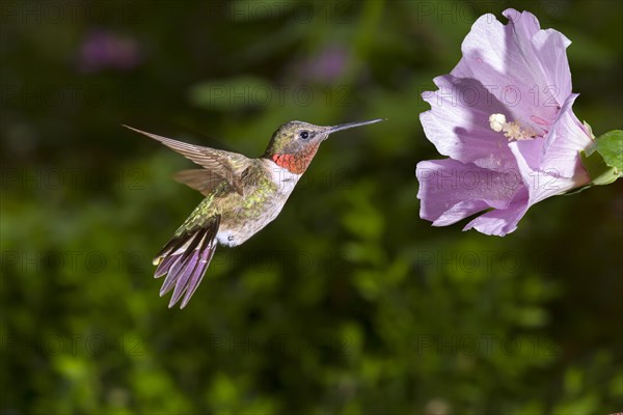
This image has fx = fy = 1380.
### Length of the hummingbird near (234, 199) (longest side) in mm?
around 82 millimetres

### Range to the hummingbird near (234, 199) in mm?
around 427 millimetres

